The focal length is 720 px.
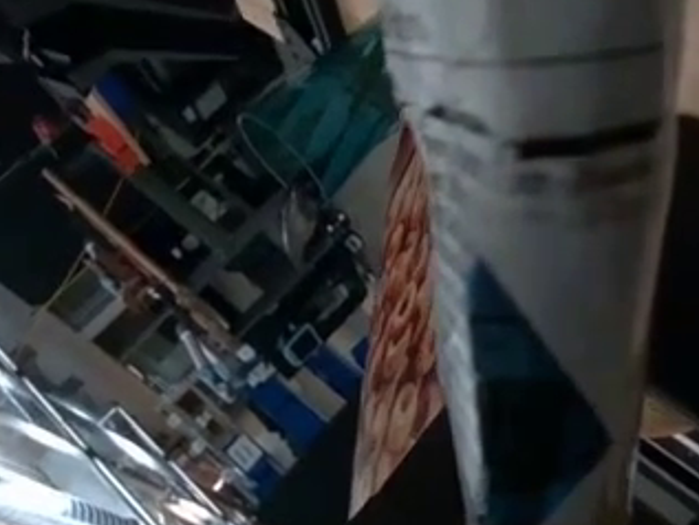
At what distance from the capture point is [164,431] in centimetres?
518.0

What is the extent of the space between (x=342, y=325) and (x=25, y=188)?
2080 mm

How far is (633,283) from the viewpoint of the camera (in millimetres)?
58

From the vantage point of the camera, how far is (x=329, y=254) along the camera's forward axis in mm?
4376

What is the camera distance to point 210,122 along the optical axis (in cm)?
317.8

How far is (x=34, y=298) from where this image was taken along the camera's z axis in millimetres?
4917

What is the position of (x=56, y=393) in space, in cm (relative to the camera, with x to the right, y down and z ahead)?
(-206.3, 94.1, 522.3)

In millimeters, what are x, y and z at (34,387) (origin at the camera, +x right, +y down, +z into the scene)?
(-2220, 895, 5241)

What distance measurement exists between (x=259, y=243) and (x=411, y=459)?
4151mm

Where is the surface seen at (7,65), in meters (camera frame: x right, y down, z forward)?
(-0.139, -0.080, 0.315)

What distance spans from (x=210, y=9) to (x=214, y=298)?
4.01m

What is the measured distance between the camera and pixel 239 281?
4.27 m

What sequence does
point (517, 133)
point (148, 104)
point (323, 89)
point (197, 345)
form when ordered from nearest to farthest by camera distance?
point (517, 133) < point (323, 89) < point (148, 104) < point (197, 345)

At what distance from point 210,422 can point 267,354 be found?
0.97 metres

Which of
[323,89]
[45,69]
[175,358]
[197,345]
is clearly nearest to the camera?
[45,69]

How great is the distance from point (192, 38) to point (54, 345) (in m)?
5.31

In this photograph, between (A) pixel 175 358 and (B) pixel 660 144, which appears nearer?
(B) pixel 660 144

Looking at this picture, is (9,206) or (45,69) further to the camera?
(9,206)

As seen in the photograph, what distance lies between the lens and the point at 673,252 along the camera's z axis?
37.7cm

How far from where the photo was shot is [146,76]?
2.92 m

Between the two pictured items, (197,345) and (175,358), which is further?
(175,358)

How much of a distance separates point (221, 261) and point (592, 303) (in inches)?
149.25

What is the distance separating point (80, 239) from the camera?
4.71m
